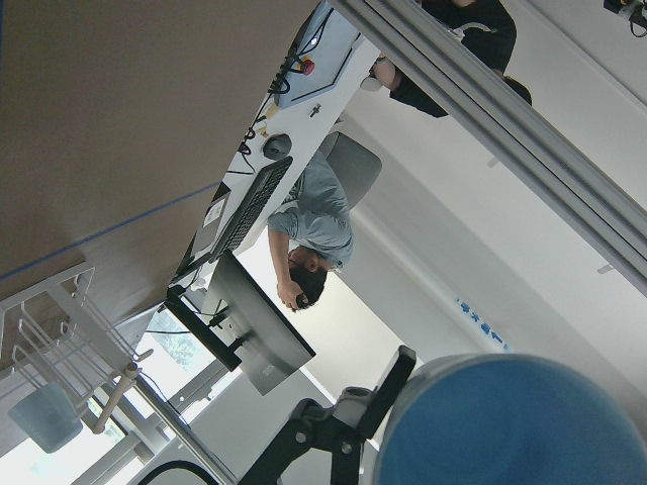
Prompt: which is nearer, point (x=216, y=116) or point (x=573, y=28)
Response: point (x=216, y=116)

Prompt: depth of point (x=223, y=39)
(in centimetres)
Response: approximately 52.8 centimeters

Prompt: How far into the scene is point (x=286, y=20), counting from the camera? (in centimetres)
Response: approximately 59.6 centimeters

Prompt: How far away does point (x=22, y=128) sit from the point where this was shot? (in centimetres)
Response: approximately 40.6 centimeters

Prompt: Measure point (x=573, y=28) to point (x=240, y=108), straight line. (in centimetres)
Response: approximately 197.7 centimeters

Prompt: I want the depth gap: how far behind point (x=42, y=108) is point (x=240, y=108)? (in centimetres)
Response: approximately 27.7 centimeters

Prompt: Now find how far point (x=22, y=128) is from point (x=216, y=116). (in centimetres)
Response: approximately 27.9 centimeters

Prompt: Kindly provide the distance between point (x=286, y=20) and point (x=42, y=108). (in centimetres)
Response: approximately 32.0 centimeters

